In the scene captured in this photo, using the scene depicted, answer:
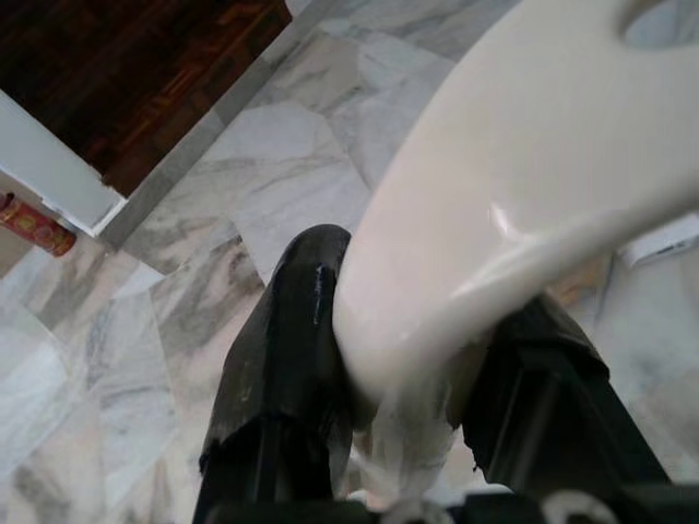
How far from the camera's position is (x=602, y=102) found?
56mm

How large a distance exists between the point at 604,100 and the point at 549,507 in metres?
0.054

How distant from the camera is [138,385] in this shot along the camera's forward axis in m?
1.047

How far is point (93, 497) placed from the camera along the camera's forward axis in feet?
3.049

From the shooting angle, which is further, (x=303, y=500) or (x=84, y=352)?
(x=84, y=352)

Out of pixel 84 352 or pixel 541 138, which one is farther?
pixel 84 352

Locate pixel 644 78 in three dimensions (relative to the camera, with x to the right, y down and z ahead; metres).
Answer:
(0.036, -0.022, 0.054)

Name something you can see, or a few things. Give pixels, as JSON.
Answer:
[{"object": "broom", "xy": [512, 209]}]

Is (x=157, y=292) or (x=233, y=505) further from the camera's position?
(x=157, y=292)

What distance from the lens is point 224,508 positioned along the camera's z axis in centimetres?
6.1

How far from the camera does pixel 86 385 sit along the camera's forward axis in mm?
1115

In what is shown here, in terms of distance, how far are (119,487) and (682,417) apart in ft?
3.395

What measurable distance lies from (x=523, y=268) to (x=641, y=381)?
815 millimetres

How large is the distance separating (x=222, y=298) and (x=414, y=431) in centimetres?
107.6

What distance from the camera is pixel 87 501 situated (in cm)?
93.0

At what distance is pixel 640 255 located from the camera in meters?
0.789

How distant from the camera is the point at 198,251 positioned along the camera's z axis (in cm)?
122.3

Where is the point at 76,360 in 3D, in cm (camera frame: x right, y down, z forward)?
(-72.9, 27.9, 118.1)
